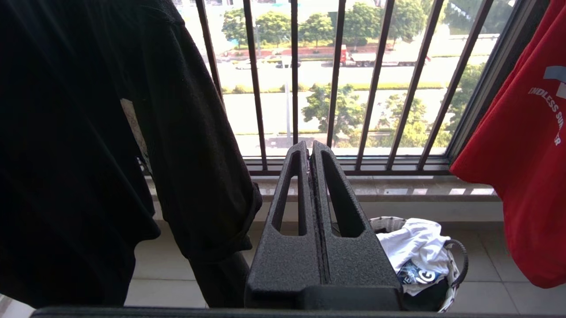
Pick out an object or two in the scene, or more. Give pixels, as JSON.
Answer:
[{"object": "basket", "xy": [384, 222]}]

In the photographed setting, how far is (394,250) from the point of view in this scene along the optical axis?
761mm
